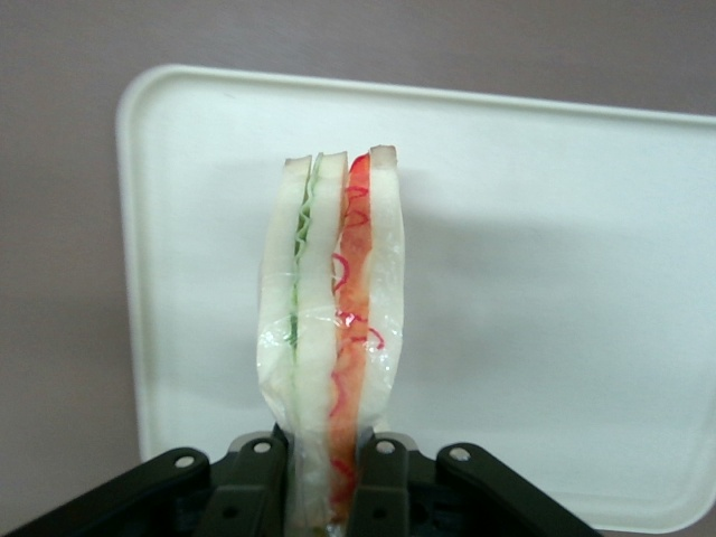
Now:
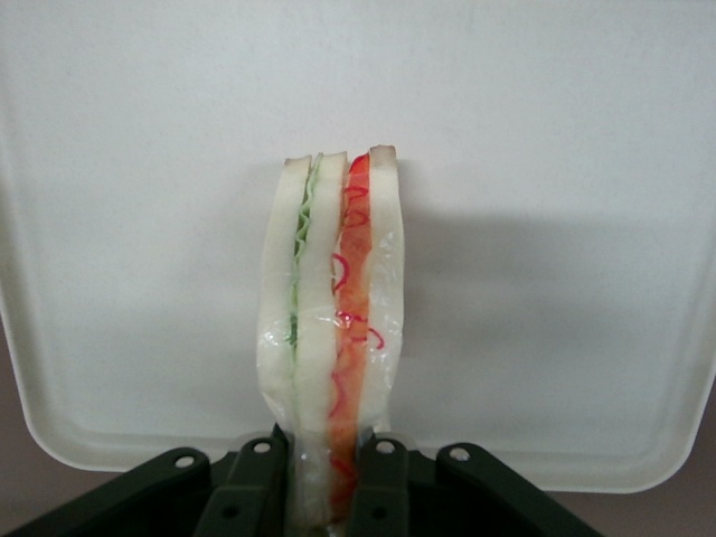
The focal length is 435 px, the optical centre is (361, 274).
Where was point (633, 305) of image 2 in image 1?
[674, 376]
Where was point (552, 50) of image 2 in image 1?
[626, 172]
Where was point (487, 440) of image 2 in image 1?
[539, 481]
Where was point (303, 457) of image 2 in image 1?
moved
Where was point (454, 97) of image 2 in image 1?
[543, 204]
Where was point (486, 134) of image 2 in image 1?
[565, 234]
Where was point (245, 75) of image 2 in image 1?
hidden
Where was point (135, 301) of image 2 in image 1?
[249, 353]
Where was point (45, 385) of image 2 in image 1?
[160, 421]
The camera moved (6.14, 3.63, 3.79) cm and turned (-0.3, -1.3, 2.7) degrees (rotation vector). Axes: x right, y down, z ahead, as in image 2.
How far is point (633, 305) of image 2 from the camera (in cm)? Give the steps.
Same point in image 1: (674, 376)
Lens distortion: small
Without the rotation = (674, 376) rotated by (0.3, 1.3, -2.7) degrees = (693, 360)
Parallax in x = 693 − 633 = 60 px
Pixels from centre = 693 − 361 = 332 px
Depth = (focal length × move right − pixels from centre × move ahead) ÷ parallax = (435 × 6.14 − 332 × 3.79) ÷ 60 = (2670.9 − 1258.28) ÷ 60 = 1412.62 ÷ 60 = 23.5 cm
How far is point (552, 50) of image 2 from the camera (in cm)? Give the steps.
Same point in image 1: (626, 172)
Lens distortion: small
Without the rotation = (626, 172) rotated by (0.3, 1.3, -2.7) degrees = (635, 155)
Parallax in y = 155 − 50 = 105 px
Pixels from centre = 155 − 274 = -119 px
Depth = (focal length × move down − pixels from centre × move ahead) ÷ parallax = (435 × 3.63 − (-119) × 3.79) ÷ 105 = (1579.05 − (-451.01)) ÷ 105 = 2030.06 ÷ 105 = 19.3 cm
